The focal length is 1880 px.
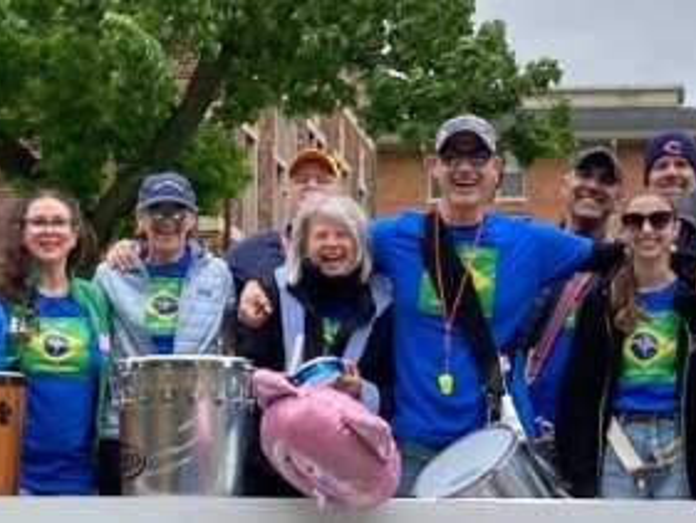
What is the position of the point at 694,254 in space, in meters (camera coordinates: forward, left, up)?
(5.77, -1.08, 0.02)

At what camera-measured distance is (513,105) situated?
51.7ft

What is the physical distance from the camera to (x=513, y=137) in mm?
16335

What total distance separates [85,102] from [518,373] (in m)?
9.77

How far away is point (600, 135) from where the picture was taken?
1989 inches

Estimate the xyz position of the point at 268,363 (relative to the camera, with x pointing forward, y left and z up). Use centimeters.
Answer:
(570, 24, -31)

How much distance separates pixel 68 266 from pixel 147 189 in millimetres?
365

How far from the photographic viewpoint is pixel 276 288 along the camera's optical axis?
578cm

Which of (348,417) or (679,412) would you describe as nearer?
(348,417)

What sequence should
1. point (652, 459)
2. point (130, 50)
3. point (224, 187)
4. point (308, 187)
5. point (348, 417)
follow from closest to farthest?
point (348, 417) → point (652, 459) → point (308, 187) → point (130, 50) → point (224, 187)

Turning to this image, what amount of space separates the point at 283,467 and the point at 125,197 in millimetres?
11351

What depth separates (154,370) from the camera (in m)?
5.17

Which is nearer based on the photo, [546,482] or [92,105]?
[546,482]

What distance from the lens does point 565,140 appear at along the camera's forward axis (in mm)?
16714

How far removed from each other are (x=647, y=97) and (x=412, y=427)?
5462cm

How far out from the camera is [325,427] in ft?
15.2

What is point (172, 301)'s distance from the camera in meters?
6.03

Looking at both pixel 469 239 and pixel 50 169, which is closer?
pixel 469 239

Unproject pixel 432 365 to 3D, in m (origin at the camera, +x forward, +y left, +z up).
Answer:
(5.52, -0.25, -0.31)

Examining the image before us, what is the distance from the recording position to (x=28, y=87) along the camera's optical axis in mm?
15088

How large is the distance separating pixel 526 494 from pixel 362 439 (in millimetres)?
628

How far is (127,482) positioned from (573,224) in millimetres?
2122

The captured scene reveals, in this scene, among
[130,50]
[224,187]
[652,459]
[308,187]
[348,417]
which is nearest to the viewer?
[348,417]
